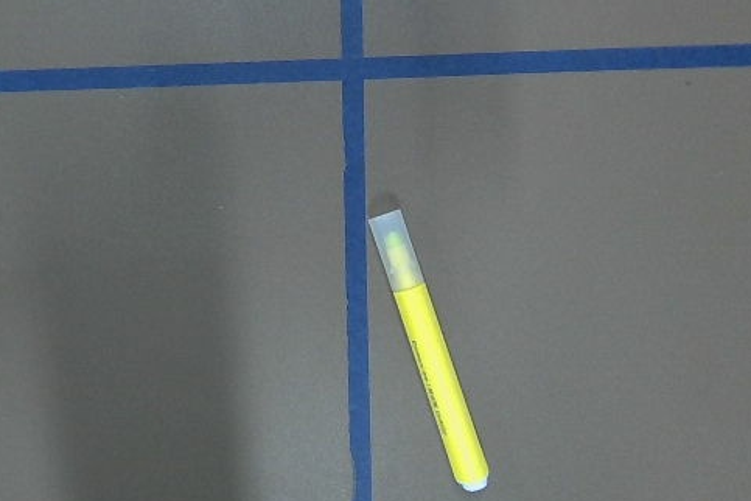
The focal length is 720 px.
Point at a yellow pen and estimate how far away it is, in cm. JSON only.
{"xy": [420, 322], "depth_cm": 33.4}
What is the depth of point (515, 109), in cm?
33.4
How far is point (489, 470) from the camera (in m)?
0.344
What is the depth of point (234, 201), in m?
0.342
